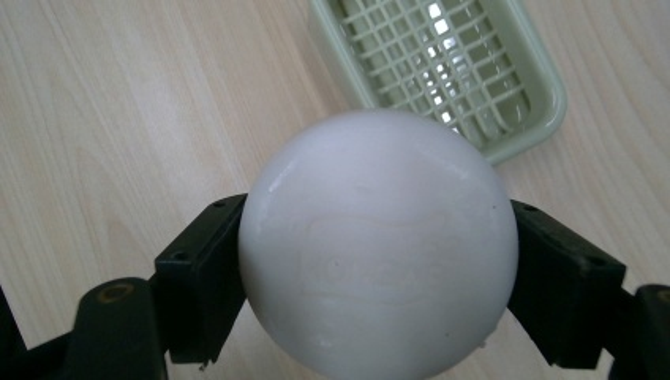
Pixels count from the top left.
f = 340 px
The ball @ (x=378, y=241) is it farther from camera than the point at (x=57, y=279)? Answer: no
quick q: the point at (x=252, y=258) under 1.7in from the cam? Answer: no
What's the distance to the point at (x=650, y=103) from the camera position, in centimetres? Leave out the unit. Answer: 18.4
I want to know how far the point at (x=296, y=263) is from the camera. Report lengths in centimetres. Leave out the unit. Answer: 6.8
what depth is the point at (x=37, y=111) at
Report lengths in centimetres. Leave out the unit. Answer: 18.6
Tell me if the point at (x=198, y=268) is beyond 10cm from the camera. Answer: no
